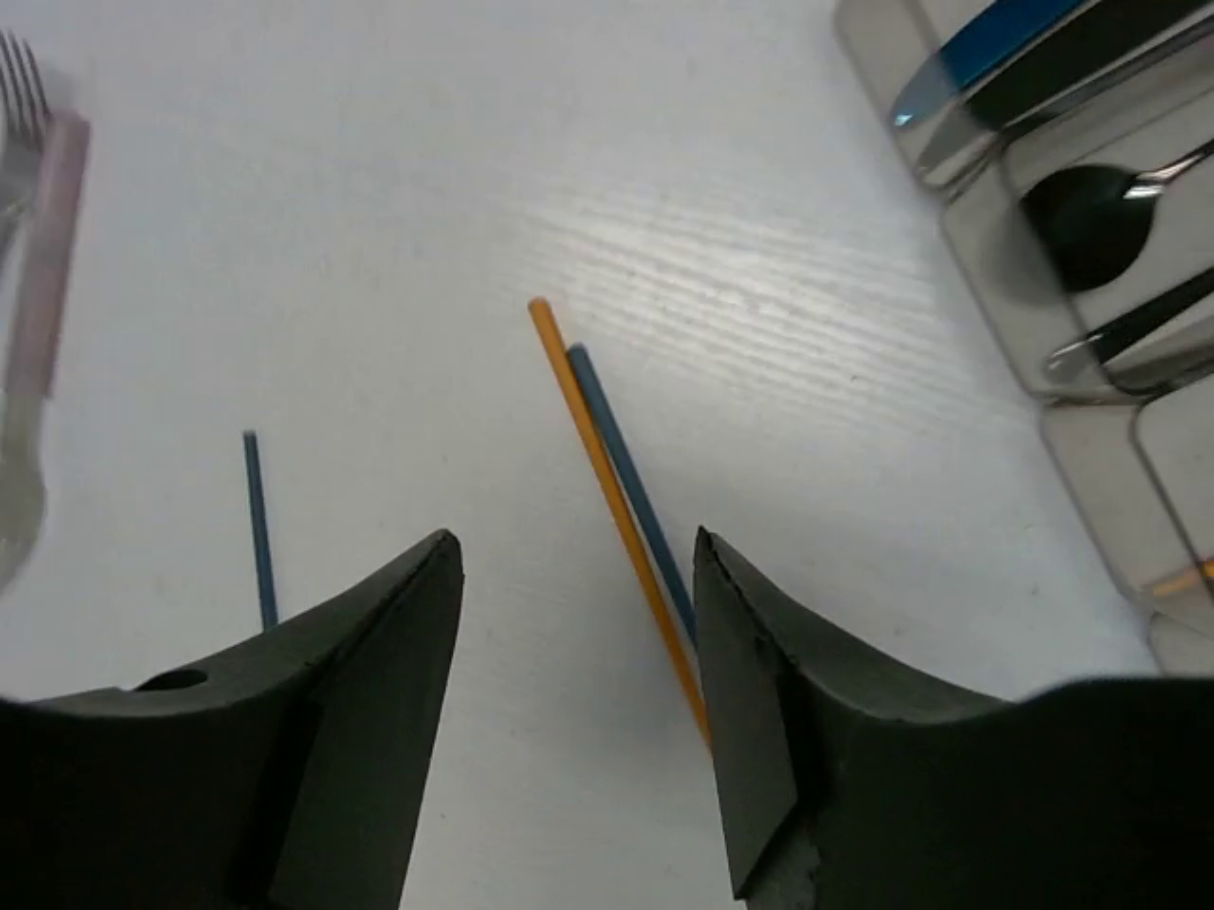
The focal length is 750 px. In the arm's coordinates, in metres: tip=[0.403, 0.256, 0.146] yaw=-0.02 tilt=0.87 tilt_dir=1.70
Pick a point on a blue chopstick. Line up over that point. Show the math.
Blue chopstick: pixel (579, 359)
Going straight down, the gripper lands at: (649, 502)
Gap right in the picture ≈ -0.026 m
Gap up in the picture ≈ 0.052 m
Picture right, in the arm's axes = (cos(yaw), sin(yaw)) = (cos(-0.02), sin(-0.02)) = (1.000, -0.020)
Picture up, in the arm's axes = (-sin(yaw), cos(yaw)) = (0.020, 1.000)
Move = gap right × picture right + gap up × picture up = -0.026 × (1.000, -0.020) + 0.052 × (0.020, 1.000) = (-0.025, 0.053) m
New position = tip + move = (0.403, 0.256) + (-0.025, 0.053) = (0.378, 0.309) m
Distance to move = √((-0.025)² + 0.053²) = 0.059 m
Lined up before moving (within 0.02 m)? 0.059 ≥ 0.02, so no
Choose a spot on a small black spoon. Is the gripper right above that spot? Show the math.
Small black spoon: pixel (1089, 213)
Going straight down, the gripper lands at: (649, 502)
Gap right in the picture ≈ 0.146 m
Gap up in the picture ≈ 0.099 m
Picture right, in the arm's axes = (cos(yaw), sin(yaw)) = (cos(-0.02), sin(-0.02)) = (1.000, -0.020)
Picture up, in the arm's axes = (-sin(yaw), cos(yaw)) = (0.020, 1.000)
Move = gap right × picture right + gap up × picture up = 0.146 × (1.000, -0.020) + 0.099 × (0.020, 1.000) = (0.148, 0.096) m
New position = tip + move = (0.403, 0.256) + (0.148, 0.096) = (0.551, 0.352) m
Distance to move = √(0.148² + 0.096²) = 0.176 m
Lined up (within 0.02 m)? 0.176 ≥ 0.02, so no
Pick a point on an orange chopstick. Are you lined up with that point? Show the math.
Orange chopstick: pixel (541, 313)
Going straight down, the gripper lands at: (649, 502)
Gap right in the picture ≈ -0.040 m
Gap up in the picture ≈ 0.069 m
Picture right, in the arm's axes = (cos(yaw), sin(yaw)) = (cos(-0.02), sin(-0.02)) = (1.000, -0.020)
Picture up, in the arm's axes = (-sin(yaw), cos(yaw)) = (0.020, 1.000)
Move = gap right × picture right + gap up × picture up = -0.040 × (1.000, -0.020) + 0.069 × (0.020, 1.000) = (-0.039, 0.070) m
New position = tip + move = (0.403, 0.256) + (-0.039, 0.070) = (0.364, 0.326) m
Distance to move = √((-0.039)² + 0.070²) = 0.080 m
Lined up (within 0.02 m)? 0.080 ≥ 0.02, so no
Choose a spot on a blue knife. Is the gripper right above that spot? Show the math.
Blue knife: pixel (1006, 27)
Going straight down, the gripper lands at: (649, 502)
Gap right in the picture ≈ 0.118 m
Gap up in the picture ≈ 0.159 m
Picture right, in the arm's axes = (cos(yaw), sin(yaw)) = (cos(-0.02), sin(-0.02)) = (1.000, -0.020)
Picture up, in the arm's axes = (-sin(yaw), cos(yaw)) = (0.020, 1.000)
Move = gap right × picture right + gap up × picture up = 0.118 × (1.000, -0.020) + 0.159 × (0.020, 1.000) = (0.121, 0.157) m
New position = tip + move = (0.403, 0.256) + (0.121, 0.157) = (0.524, 0.413) m
Distance to move = √(0.121² + 0.157²) = 0.198 m
Lined up (within 0.02 m)? 0.198 ≥ 0.02, so no
